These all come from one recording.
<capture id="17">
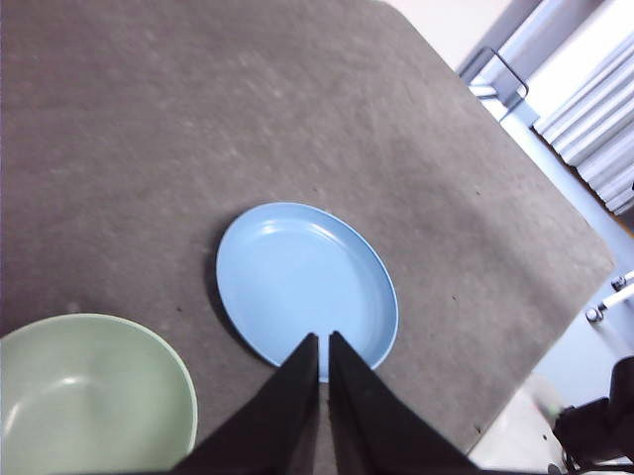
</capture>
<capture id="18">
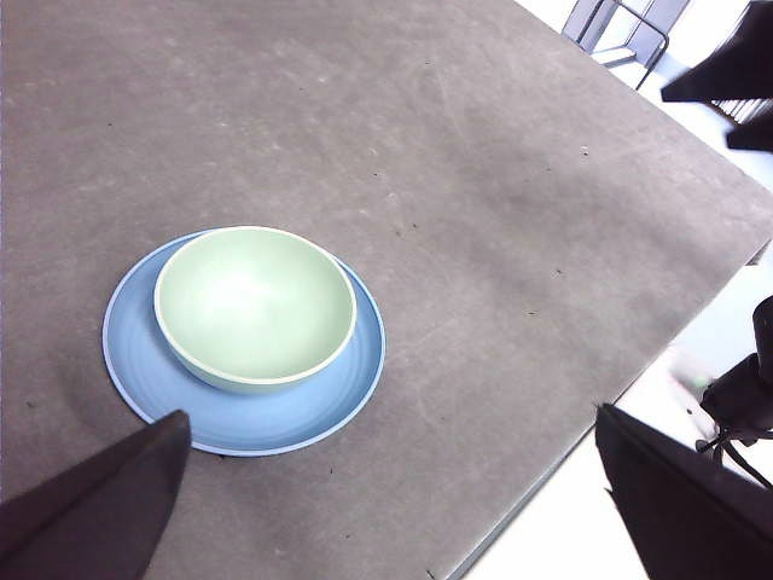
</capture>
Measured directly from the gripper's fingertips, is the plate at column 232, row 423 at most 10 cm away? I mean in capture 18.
no

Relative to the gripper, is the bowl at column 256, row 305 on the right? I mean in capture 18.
no

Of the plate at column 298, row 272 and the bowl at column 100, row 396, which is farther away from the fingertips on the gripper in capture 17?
the plate

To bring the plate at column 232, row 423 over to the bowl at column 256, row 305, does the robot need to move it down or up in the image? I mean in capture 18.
up

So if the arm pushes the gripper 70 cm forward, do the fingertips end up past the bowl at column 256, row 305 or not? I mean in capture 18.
yes

